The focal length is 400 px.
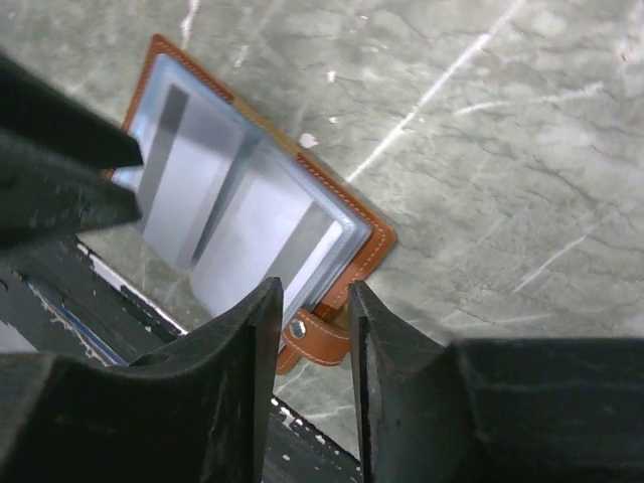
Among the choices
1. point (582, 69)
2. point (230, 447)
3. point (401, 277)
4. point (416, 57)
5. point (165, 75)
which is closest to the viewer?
point (230, 447)

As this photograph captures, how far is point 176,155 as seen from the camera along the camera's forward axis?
0.20 meters

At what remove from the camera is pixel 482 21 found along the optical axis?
138mm

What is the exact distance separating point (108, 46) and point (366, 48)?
0.517ft

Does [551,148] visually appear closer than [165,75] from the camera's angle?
Yes

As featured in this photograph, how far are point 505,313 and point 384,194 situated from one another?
0.221 feet

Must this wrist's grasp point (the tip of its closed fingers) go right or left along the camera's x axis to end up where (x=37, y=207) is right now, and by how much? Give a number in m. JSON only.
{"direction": "left", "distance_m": 0.088}

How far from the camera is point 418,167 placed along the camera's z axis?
158mm

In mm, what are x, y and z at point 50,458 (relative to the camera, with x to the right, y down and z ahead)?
(-22, 18, 31)

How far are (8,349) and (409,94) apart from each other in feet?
1.30

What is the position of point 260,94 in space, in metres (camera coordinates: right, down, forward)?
(-0.032, -0.067, 0.184)

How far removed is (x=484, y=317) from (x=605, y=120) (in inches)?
3.21

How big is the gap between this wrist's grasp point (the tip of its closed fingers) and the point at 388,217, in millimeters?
42

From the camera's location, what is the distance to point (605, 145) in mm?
129

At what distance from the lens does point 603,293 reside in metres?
0.14

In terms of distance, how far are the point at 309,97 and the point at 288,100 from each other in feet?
0.04

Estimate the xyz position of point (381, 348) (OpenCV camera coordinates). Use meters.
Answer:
(0.011, 0.022, 0.080)

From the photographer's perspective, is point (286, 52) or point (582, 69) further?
point (286, 52)

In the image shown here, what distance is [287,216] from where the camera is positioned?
17.6 cm

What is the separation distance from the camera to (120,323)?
0.877ft

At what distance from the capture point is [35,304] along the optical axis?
30.4 cm

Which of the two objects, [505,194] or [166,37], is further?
[166,37]

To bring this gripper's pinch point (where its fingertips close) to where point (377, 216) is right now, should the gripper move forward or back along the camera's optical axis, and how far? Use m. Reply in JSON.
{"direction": "forward", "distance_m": 0.019}

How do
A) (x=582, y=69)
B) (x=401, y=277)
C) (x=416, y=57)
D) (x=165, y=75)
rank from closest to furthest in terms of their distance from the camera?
(x=582, y=69) < (x=416, y=57) < (x=401, y=277) < (x=165, y=75)

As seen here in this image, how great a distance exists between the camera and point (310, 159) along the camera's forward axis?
0.584 feet

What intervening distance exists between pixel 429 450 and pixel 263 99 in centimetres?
17.1

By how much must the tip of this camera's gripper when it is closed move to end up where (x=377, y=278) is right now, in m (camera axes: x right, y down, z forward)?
(0.024, 0.001, 0.026)
